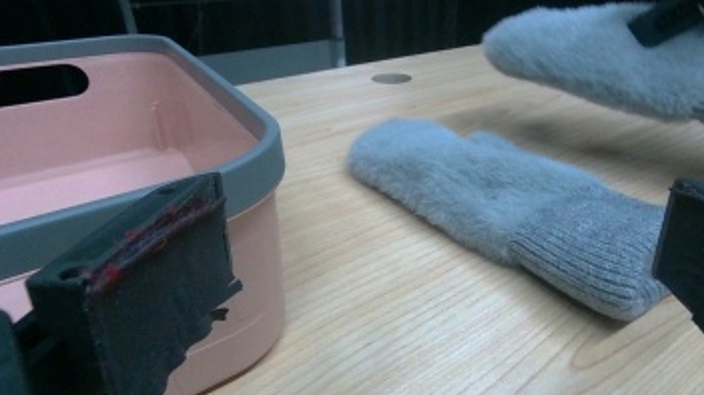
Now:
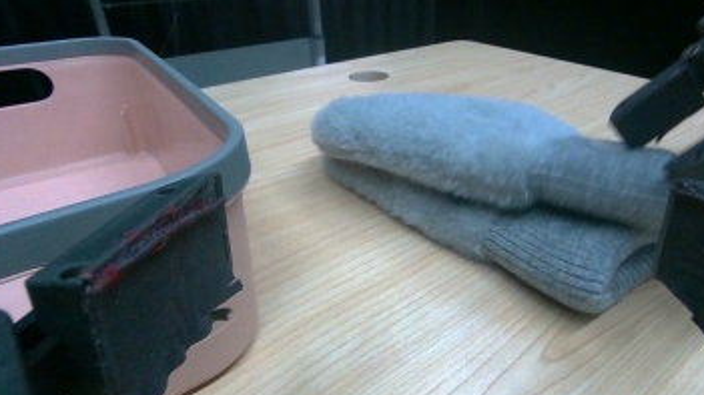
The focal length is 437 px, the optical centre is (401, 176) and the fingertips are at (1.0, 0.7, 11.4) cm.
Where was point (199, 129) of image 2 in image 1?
[233, 126]
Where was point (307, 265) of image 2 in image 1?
[333, 264]
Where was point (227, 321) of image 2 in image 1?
[246, 319]
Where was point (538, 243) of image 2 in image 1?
[567, 247]
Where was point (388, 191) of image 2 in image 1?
[414, 191]
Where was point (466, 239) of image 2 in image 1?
[492, 242]
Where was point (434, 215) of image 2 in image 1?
[460, 216]
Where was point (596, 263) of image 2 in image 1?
[627, 267]
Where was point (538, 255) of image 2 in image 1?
[567, 259]
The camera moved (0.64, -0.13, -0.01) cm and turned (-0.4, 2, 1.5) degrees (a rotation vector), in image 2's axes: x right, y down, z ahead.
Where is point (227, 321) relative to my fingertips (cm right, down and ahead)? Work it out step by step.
Match in image 1: (246, 319)
Lens distortion: small
With the camera's turn undone = (246, 319) rotated by (0.4, -2, -1.5) degrees = (233, 322)
Shift in x = 233 - 227 = 6 px, too small to triangulate
Depth ≈ 16.1 cm
Right of the camera = (x - centre x) × depth / focal length = (227 - 401) × 16.1 / 437 = -6.4 cm
Down from the camera = (y - centre y) × depth / focal length = (321 - 176) × 16.1 / 437 = 5.3 cm
From the fingertips = (right, down, depth) - fingertips = (-6.4, 5.3, 16.1) - (1.0, 0.7, 11.4) = (-7.4, 4.6, 4.7) cm
Between the fingers? no
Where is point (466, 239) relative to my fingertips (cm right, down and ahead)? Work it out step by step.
Match in image 1: (492, 242)
Lens distortion: small
With the camera's turn undone = (492, 242) rotated by (0.4, -2, -1.5) degrees = (478, 236)
Shift in x = 478 - 466 = 12 px
Pixels from centre = 478 - 401 = 77 px
Depth = (focal length × move right - pixels from centre × move ahead) / shift = (437 × 0.64 - 77 × (-0.01)) / 12 = (279.68 - (-0.77)) / 12 = 280.45 / 12 = 23.4 cm
Right of the camera = (x - centre x) × depth / focal length = (466 - 401) × 23.4 / 437 = 3.5 cm
Down from the camera = (y - centre y) × depth / focal length = (239 - 176) × 23.4 / 437 = 3.4 cm
From the fingertips = (right, down, depth) - fingertips = (3.5, 3.4, 23.4) - (1.0, 0.7, 11.4) = (2.5, 2.7, 12.0) cm
Between the fingers? no
